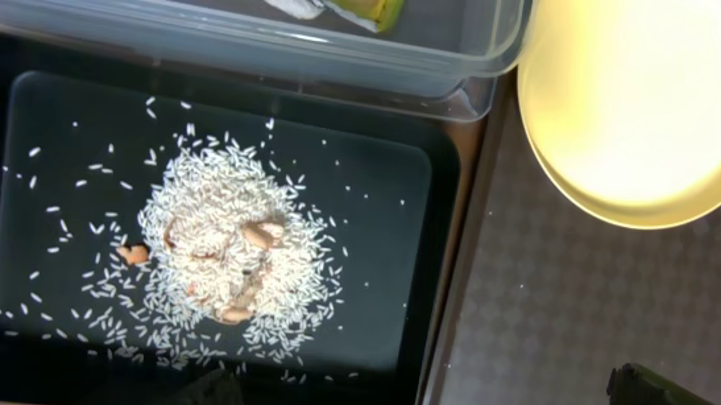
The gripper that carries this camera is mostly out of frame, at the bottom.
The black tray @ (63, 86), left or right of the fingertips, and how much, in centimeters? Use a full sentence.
To be in line with the black tray @ (63, 86), the fingertips should slide 20.7 centimeters left.

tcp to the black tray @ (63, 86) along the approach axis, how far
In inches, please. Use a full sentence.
Along the gripper's pointing direction, the black tray @ (63, 86) lies ahead of the fingertips by 7.4 inches.

